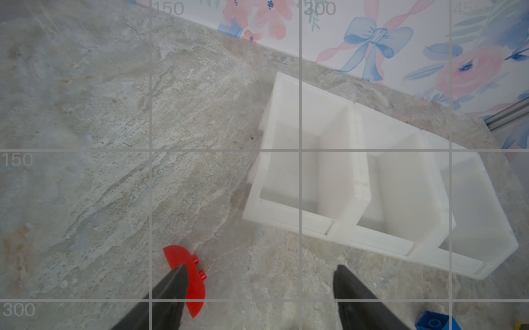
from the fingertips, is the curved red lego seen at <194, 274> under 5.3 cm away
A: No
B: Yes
A
